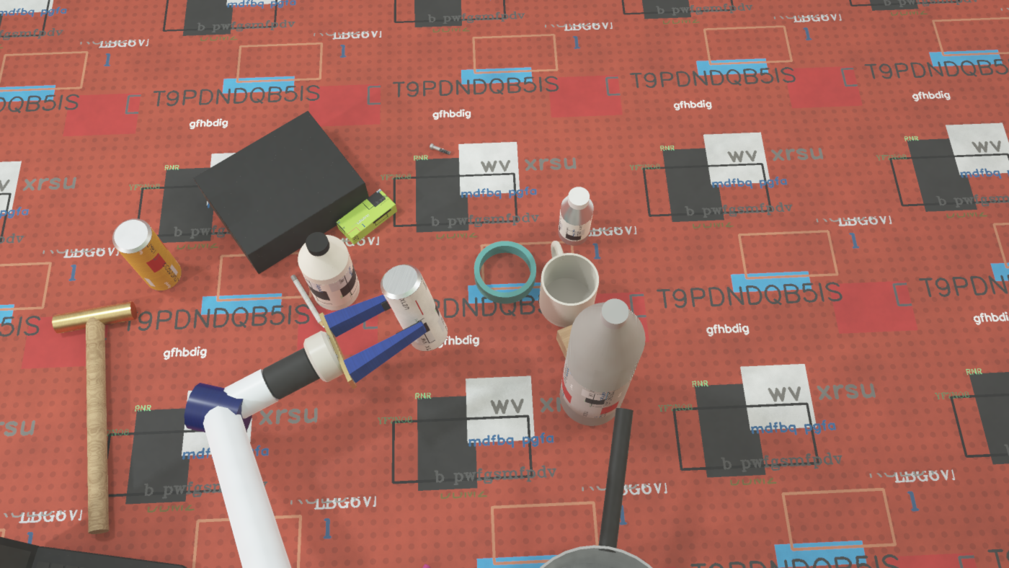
Input: Say how far the bottle at 329,271 is from the can at 147,254. Measure in meters. Answer in JSON.
Output: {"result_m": 0.25}
Input: How far away from the viewer does the box at 282,190 sit, in meters? Answer in JSON.
Output: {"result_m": 1.35}
Input: Work out how far the can at 147,254 is from the camera's viewpoint. Measure in meters. Answer in JSON.
Output: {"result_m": 1.25}
Input: The bottle at 329,271 or the spot at pixel 530,136, which one's closer? Answer in JSON.
Output: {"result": "bottle at 329,271"}
Input: Camera distance of the spot at pixel 232,546, in meters? Answer in JSON.
Output: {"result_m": 1.20}
Input: How far is the spot at pixel 597,440 from where the picture was taken, in meters? Answer in JSON.
Output: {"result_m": 1.26}
